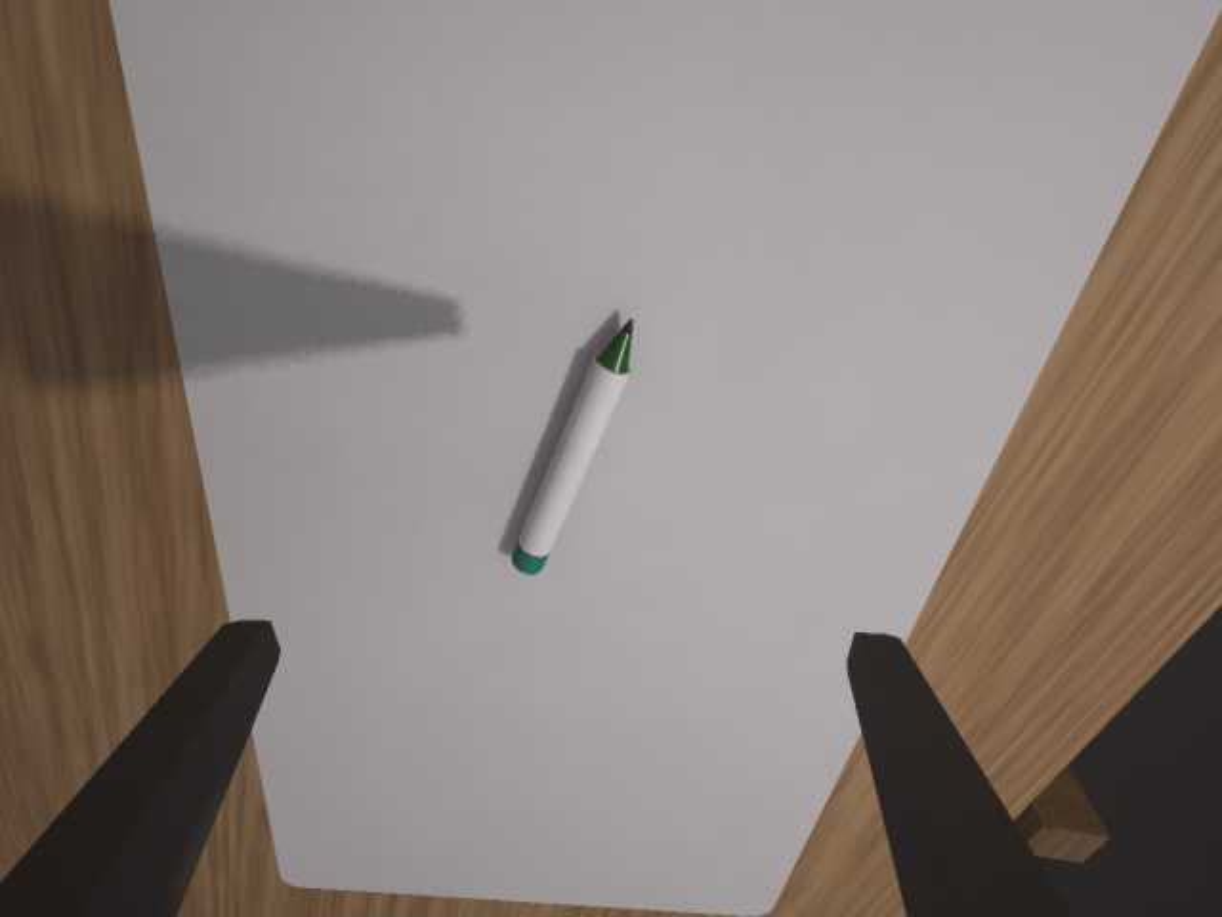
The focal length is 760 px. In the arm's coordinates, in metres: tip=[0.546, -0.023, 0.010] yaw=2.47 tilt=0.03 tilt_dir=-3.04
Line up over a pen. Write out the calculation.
Pen: at (575, 451)
Where the gripper would land: (581, 338)
Gap right in the image ≈ -0.002 m
Gap up in the image ≈ -0.030 m
Image right, in the arm's axes = (cos(yaw), sin(yaw)) = (cos(2.47), sin(2.47)) = (-0.783, 0.622)
Image up, in the arm's axes = (-sin(yaw), cos(yaw)) = (-0.622, -0.783)
Move = gap right × image right + gap up × image up = -0.002 × (-0.783, 0.622) + (-0.030) × (-0.622, -0.783) = (0.020, 0.022) m
Goal = tip + move = (0.546, -0.023) + (0.020, 0.022) = (0.566, -0.001) m
Length of the move = √(0.020² + 0.022²) = 0.030 m
Already lined up (within 0.02 m)? 0.030 ≥ 0.02, so no
